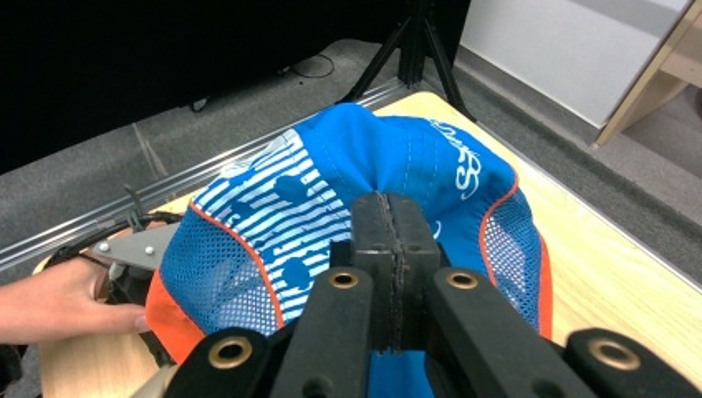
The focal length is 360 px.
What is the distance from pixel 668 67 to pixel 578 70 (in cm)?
25.0

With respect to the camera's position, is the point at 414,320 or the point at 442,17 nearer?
the point at 414,320

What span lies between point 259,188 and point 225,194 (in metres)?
0.014

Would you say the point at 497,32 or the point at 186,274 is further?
the point at 497,32

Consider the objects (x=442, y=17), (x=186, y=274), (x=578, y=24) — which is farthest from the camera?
(x=442, y=17)

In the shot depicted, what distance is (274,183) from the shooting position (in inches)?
5.90

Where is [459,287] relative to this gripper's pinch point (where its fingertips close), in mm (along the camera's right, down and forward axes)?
(12, 10, -43)

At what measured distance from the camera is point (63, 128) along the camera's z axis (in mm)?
1158

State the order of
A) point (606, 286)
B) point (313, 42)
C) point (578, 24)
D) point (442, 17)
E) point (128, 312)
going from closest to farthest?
point (128, 312) → point (606, 286) → point (578, 24) → point (442, 17) → point (313, 42)

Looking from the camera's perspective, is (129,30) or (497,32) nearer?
(129,30)

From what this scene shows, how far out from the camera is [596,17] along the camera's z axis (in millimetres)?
1152

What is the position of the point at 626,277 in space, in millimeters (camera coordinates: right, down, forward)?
(303, 87, 391)

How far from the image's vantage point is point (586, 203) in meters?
1.219

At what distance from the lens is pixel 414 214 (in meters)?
0.099

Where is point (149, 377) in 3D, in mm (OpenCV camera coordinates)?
(-192, 170, 341)

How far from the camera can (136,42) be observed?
1115mm

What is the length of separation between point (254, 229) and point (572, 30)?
1.474m

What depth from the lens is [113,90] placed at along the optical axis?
3.863ft

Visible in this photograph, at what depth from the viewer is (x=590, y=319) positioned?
1.192 feet

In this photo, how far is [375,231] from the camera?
9.0 cm

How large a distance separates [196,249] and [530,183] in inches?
17.66

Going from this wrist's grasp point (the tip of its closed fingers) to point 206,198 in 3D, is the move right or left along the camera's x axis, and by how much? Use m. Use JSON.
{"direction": "left", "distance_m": 0.070}

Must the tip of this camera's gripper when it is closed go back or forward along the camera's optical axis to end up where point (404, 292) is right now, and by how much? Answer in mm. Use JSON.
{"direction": "back", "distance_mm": 31}

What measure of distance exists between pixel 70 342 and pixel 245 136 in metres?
1.175

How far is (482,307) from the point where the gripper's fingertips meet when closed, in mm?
53

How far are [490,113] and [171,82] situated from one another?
49.64 inches

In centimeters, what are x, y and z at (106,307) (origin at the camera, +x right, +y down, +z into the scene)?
(-19.5, 8.7, 28.5)
